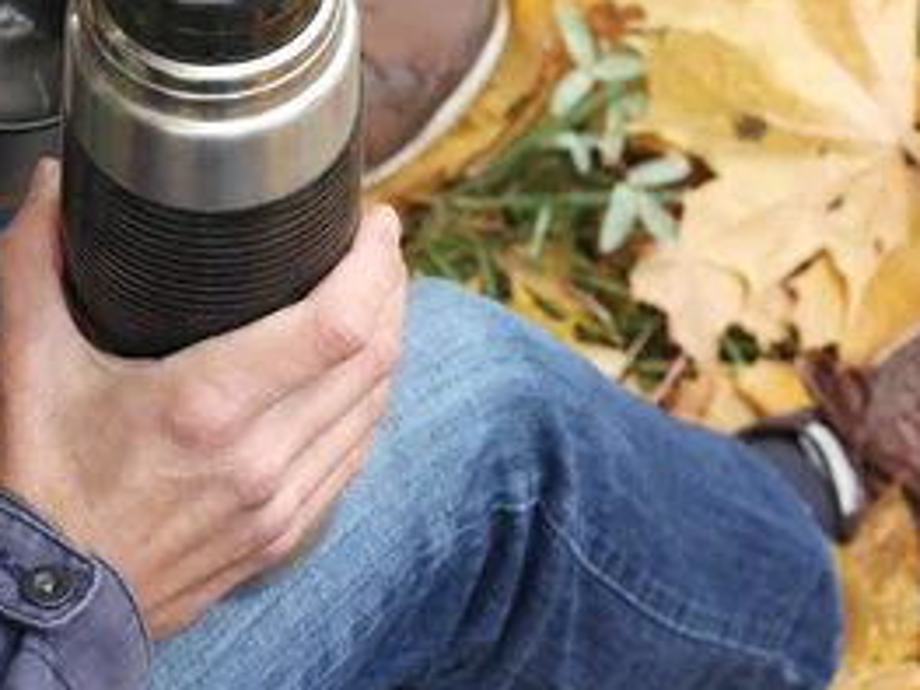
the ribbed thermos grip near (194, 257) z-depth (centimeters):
82
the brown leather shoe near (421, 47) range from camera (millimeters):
1247
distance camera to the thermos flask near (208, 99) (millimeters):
769
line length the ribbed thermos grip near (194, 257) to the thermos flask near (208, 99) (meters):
0.07
